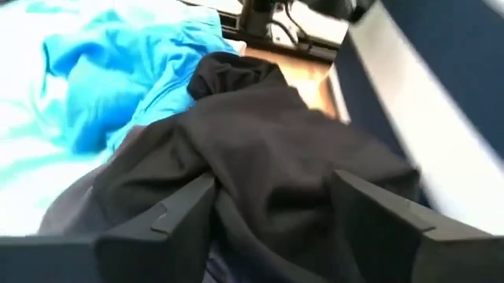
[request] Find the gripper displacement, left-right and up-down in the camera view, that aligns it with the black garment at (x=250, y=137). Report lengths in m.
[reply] left: 0.01 meters; up: 0.01 meters
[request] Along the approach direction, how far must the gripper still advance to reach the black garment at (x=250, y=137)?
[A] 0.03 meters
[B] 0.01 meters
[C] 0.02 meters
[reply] A
